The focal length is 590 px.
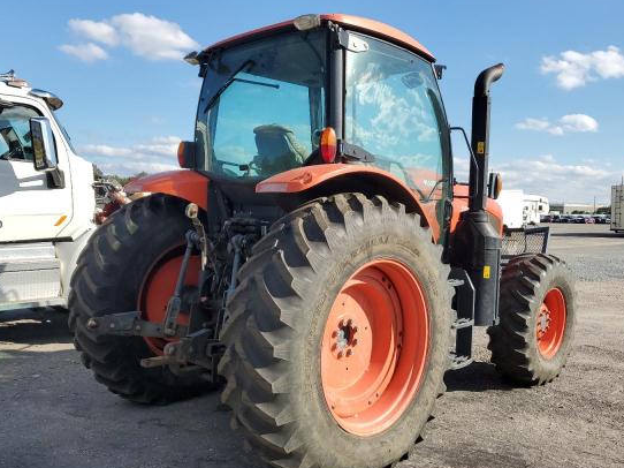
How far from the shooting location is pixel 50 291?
22.2ft

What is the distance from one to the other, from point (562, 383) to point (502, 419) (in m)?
1.29

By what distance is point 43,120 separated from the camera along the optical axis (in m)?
6.75

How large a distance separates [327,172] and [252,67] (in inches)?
52.2

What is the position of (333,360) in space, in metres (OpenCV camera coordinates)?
(0.12, 0.70, 3.25)

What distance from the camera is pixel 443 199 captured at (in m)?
4.52

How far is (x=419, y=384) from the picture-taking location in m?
3.41

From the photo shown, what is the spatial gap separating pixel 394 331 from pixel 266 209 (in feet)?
3.65

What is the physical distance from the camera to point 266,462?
9.00 feet

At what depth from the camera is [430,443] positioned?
12.1ft

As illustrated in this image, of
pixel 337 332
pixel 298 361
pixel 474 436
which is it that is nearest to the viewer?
pixel 298 361

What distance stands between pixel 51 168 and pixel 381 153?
15.2ft

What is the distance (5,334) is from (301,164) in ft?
18.6

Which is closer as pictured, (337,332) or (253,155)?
(337,332)

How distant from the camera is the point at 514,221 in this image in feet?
99.7

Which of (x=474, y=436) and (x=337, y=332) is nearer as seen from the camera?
(x=337, y=332)

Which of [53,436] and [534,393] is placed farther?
[534,393]

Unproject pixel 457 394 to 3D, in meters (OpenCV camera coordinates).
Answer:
(1.20, 1.32, 4.77)

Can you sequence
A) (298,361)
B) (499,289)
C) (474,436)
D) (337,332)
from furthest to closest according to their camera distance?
(499,289) > (474,436) > (337,332) > (298,361)

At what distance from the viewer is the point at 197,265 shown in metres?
4.14

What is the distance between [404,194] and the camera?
3.64 meters

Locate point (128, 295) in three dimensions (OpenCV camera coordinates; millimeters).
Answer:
(-1231, 414, 3968)

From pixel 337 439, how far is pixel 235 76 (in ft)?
8.27
